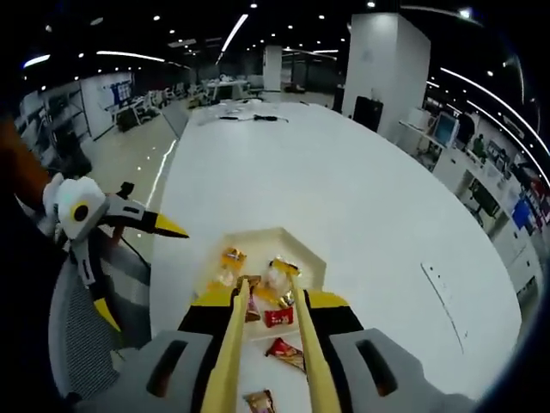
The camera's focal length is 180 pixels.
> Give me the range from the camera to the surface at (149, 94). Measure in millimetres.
roughly 3753 millimetres
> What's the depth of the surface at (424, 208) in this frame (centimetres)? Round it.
roughly 46 centimetres
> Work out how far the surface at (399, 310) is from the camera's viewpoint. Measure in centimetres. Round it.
roughly 24 centimetres
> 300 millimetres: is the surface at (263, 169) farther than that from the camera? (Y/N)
Y
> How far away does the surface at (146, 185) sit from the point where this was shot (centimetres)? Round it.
roughly 209 centimetres
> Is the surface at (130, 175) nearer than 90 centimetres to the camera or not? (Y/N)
N
